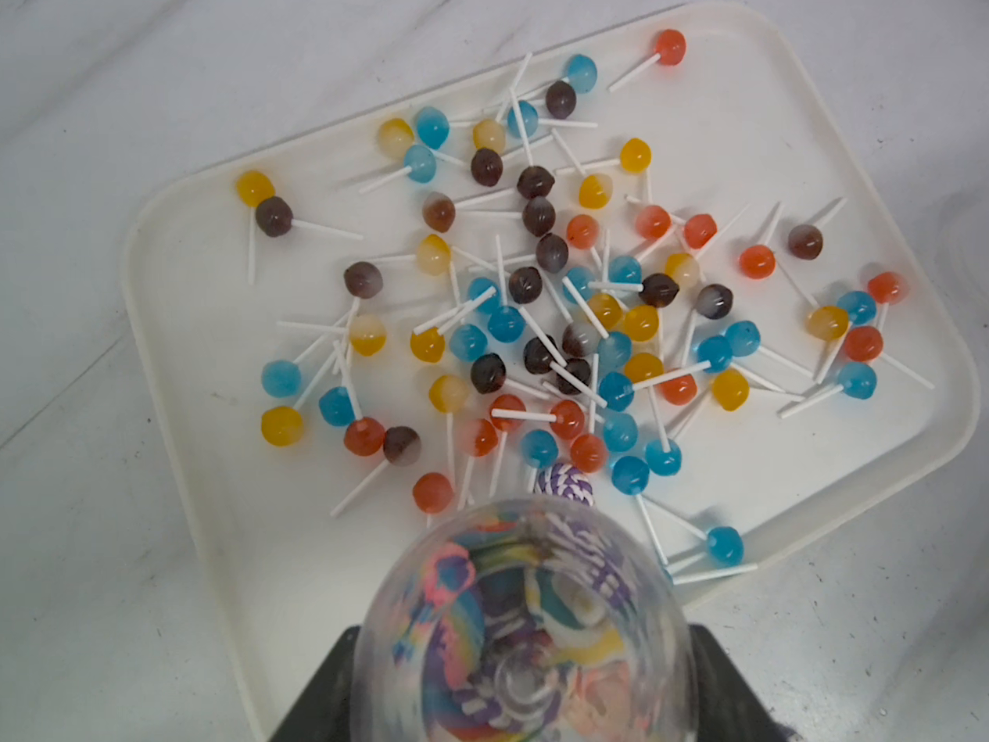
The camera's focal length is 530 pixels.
Q: How far does the white tray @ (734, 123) sit from the gripper fingertips?
A) 29.4 inches
B) 9.3 inches
C) 20.0 inches
D) 13.6 inches
A: B) 9.3 inches
